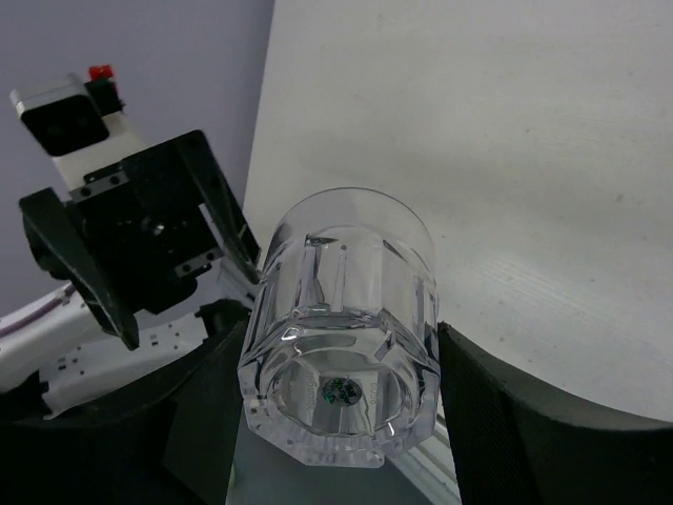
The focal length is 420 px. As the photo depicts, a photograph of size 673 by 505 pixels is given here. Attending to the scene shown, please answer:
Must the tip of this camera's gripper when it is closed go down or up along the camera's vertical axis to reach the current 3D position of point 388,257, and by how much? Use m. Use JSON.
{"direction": "up", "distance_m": 0.019}

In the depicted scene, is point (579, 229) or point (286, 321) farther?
point (579, 229)

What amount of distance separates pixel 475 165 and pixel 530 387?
14.57 inches

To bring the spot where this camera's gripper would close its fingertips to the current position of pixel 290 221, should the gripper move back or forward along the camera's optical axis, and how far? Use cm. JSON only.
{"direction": "forward", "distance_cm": 2.4}

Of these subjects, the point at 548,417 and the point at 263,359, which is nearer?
the point at 548,417

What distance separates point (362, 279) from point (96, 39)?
2.389 feet

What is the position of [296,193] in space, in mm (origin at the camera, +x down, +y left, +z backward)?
(-107, 79, -672)

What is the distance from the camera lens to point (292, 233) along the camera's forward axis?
16.3 centimetres

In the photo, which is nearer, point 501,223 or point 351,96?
point 501,223

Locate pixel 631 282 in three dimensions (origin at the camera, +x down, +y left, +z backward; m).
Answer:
(0.018, -0.221, -0.316)

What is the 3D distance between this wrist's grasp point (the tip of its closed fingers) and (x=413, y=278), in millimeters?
28

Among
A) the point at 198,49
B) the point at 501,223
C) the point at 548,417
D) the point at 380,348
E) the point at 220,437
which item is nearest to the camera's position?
the point at 548,417

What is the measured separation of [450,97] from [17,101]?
373 millimetres

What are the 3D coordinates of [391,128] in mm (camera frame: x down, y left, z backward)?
(-159, -57, -506)

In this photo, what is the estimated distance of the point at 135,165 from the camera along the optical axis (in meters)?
0.28

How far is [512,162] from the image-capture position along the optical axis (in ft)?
1.27

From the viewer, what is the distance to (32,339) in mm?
403

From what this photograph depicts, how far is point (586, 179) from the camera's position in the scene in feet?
1.11

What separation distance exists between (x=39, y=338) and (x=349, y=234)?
1.332 feet

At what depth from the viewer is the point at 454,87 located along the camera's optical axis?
43.4 centimetres

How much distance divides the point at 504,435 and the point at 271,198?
696 mm

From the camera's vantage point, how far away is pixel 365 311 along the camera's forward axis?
0.400ft

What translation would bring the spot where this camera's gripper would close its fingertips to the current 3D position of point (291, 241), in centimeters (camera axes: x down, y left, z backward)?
(-2.5, 1.9, -0.9)

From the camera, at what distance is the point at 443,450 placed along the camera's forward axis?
4.23 inches

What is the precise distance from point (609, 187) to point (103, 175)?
1.247 feet

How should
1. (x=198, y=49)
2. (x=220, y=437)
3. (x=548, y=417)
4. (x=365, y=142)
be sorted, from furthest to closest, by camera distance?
(x=198, y=49)
(x=365, y=142)
(x=220, y=437)
(x=548, y=417)

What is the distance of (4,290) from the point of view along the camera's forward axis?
2.235ft
